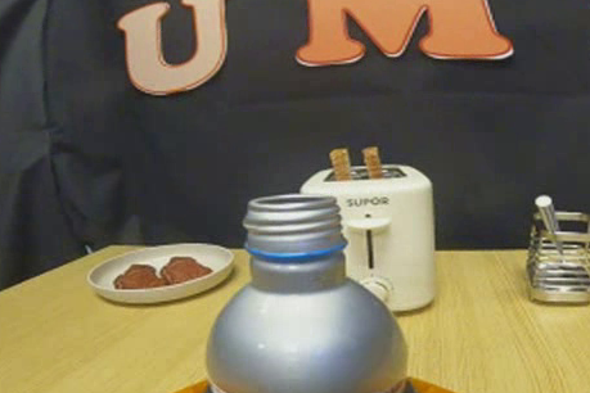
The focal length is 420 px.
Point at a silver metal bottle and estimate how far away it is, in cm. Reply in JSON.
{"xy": [309, 355], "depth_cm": 10.7}
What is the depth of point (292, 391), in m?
0.106
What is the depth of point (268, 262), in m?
0.114
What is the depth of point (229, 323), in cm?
12.0
